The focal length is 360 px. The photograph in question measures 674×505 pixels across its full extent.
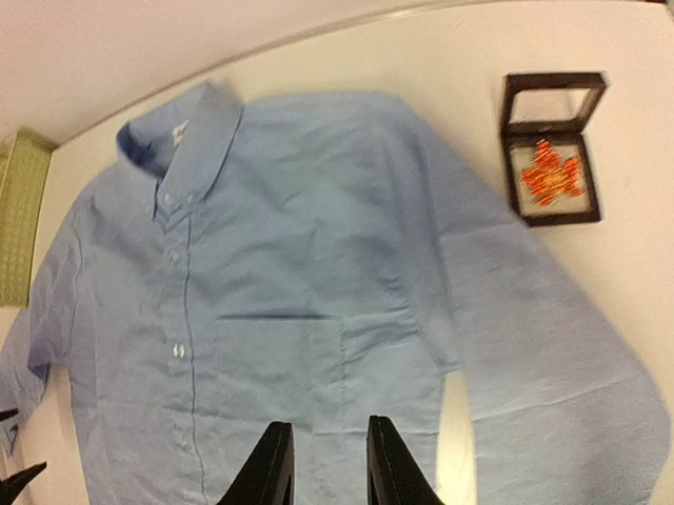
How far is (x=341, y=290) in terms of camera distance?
10.53 inches

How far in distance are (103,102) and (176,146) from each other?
0.648 feet

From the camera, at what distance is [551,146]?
0.224 m

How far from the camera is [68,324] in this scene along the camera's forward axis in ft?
1.255

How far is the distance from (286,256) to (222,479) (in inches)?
8.30

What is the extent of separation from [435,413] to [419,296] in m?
0.085

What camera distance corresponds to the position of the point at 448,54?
273mm

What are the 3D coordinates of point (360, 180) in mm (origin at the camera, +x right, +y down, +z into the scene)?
(24, -57, 278)

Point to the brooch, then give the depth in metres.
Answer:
(547, 174), 0.221 metres

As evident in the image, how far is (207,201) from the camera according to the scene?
32.7 centimetres

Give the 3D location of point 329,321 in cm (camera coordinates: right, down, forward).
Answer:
(0.0, 5.1, 26.6)

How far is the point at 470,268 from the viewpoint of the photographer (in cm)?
23.9

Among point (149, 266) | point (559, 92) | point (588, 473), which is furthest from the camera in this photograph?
point (149, 266)

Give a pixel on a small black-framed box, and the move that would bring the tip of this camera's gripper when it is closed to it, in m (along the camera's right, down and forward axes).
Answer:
(553, 147), offset (0.165, -0.130, 0.130)

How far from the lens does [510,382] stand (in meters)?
0.215

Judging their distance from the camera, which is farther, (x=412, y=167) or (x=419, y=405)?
(x=412, y=167)

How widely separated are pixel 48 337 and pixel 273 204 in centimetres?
37.7

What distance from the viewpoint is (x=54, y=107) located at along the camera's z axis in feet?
1.324
